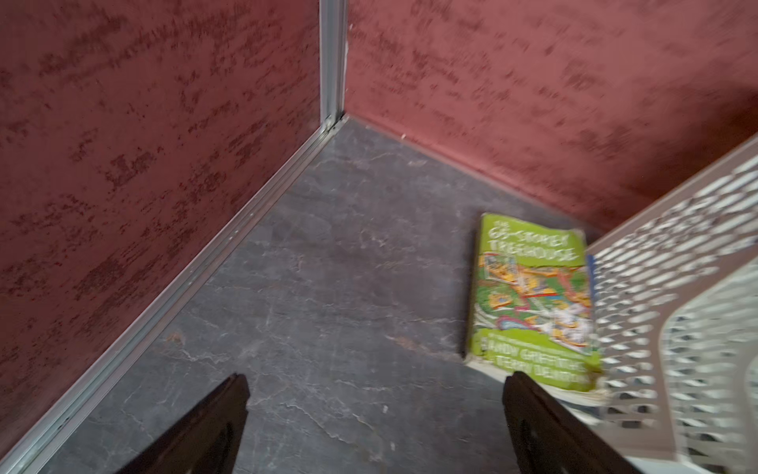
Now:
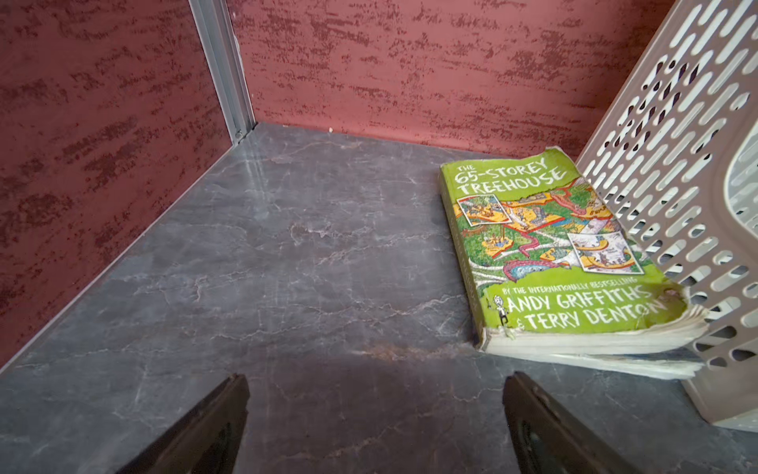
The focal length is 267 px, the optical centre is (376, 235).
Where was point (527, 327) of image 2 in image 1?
[495, 362]
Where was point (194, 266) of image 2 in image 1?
[297, 245]
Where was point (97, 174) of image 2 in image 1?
[241, 157]
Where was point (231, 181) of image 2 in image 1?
[323, 178]
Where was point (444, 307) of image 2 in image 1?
[450, 325]
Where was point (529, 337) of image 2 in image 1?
[494, 368]
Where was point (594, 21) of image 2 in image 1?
[663, 127]
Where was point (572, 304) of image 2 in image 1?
[530, 358]
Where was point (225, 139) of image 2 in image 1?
[316, 121]
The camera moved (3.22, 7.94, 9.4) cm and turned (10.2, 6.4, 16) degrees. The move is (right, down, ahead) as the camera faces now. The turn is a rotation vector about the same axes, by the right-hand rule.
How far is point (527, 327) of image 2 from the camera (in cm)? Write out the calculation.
Match in image 1: (495, 362)
Lens distortion: small, but non-square pixels can throw off triangulation
Estimated depth ≈ 16.7 cm
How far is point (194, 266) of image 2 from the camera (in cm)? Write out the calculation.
Match in image 1: (297, 245)
Lens distortion: small
Without the rotation = (297, 245) rotated by (-10.2, -6.4, -16) degrees = (274, 322)
Shift in x = 274 - 194 = 80 px
Pixels from centre = 274 - 376 = -102 px
Depth = (focal length × move right - pixels from centre × move ahead) / shift = (267 × 3.22 - (-102) × 9.4) / 80 = (859.74 - (-958.8)) / 80 = 1818.54 / 80 = 22.7 cm
